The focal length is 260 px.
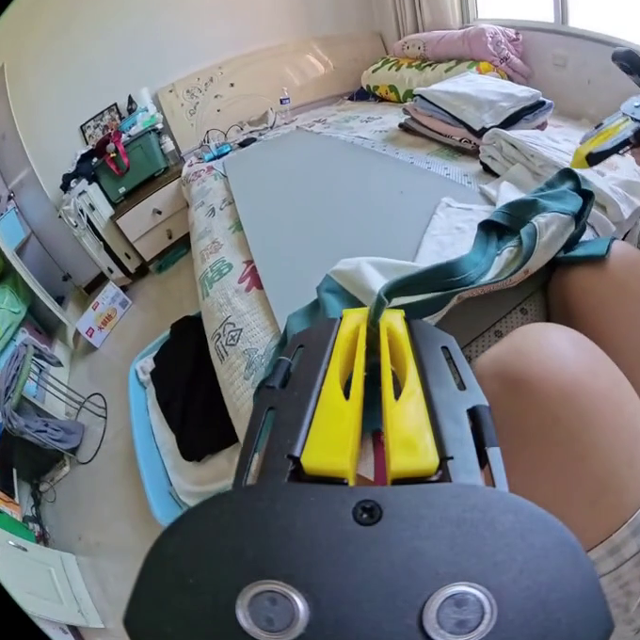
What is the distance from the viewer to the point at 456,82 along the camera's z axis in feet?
1.90

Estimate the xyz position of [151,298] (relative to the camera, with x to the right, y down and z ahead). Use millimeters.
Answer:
(-1062, -115, 1497)

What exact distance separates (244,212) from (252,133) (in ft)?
3.90

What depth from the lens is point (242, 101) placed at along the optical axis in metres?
1.56

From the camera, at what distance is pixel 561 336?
132 mm

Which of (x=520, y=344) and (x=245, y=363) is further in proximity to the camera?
(x=245, y=363)

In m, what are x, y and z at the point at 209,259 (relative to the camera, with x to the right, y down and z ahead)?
(-0.263, -0.137, 0.592)

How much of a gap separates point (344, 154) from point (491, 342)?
0.74m

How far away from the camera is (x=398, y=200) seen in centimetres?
47.0

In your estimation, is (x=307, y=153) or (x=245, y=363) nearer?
(x=245, y=363)

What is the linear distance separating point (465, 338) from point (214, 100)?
88.86 inches

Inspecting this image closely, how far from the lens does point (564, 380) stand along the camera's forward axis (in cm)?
11.2

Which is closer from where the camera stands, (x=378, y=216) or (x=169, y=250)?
(x=378, y=216)

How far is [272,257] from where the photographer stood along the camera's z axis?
18.54 inches

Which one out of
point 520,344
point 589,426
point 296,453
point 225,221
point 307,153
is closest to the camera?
point 296,453

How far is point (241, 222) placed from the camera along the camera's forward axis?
0.61m

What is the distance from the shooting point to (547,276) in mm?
254

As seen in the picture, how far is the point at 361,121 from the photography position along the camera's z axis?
3.454 feet

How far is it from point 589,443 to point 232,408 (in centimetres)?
38.1

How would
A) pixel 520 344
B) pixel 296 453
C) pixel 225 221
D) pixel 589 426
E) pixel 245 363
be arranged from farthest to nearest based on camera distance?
pixel 225 221
pixel 245 363
pixel 520 344
pixel 589 426
pixel 296 453

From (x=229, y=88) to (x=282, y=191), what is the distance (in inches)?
66.81

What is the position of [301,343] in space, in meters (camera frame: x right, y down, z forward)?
(-0.007, 0.009, 0.103)

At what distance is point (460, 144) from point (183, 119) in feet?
6.40
